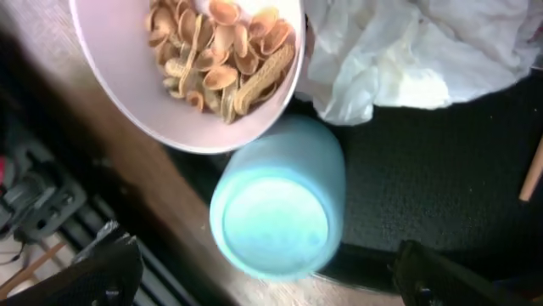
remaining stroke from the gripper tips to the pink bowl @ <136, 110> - 8 centimeters
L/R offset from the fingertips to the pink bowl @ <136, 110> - left by 8 centimeters
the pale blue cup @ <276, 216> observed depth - 11 centimeters
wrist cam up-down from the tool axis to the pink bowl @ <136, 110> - up by 3 centimeters
